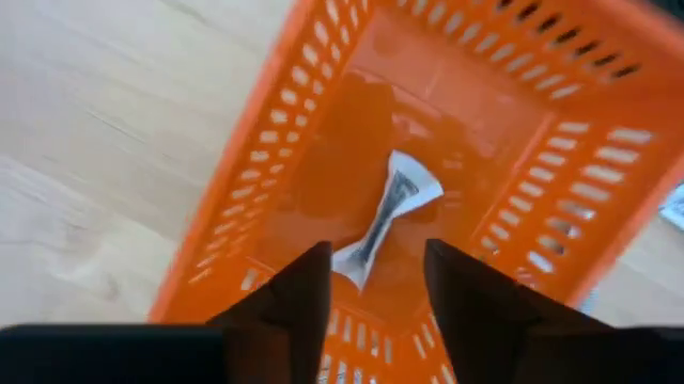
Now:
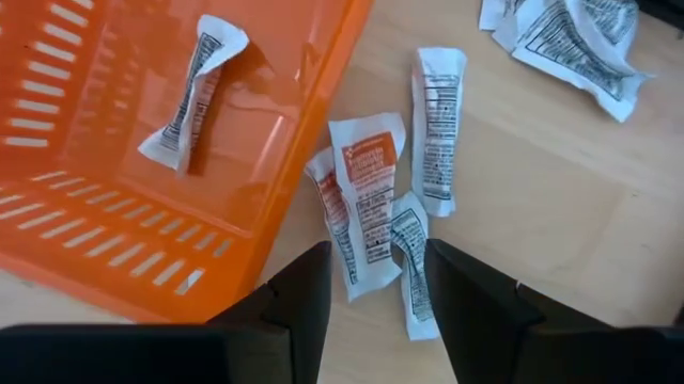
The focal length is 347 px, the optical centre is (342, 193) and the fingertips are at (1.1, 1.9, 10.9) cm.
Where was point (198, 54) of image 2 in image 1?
[391, 194]
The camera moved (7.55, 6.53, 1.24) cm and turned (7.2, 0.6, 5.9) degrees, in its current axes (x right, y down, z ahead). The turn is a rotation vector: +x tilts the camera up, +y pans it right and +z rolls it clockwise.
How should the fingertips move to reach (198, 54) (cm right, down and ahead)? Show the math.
In image 1: (391, 194)
Lens distortion: small
With the camera's turn undone = (391, 194) rotated by (-7.2, -0.6, -5.9) degrees = (390, 233)
Disparity in x = 390 - 198 = 192 px
Pixels from centre = 390 - 342 = 48 px
Depth = (focal length * move right - pixels from centre * move ahead) / disparity = (347 * 7.55 - 48 * 1.24) / 192 = (2619.85 - 59.52) / 192 = 2560.33 / 192 = 13.3 cm
Right of the camera = (x - centre x) * depth / focal length = (198 - 342) * 13.3 / 347 = -5.5 cm
Down from the camera = (y - centre y) * depth / focal length = (54 - 193) * 13.3 / 347 = -5.3 cm
From the fingertips = (right, down, depth) - fingertips = (-5.5, -5.3, 13.3) - (1.1, 1.9, 10.9) = (-6.6, -7.2, 2.4) cm
Between the fingers? no
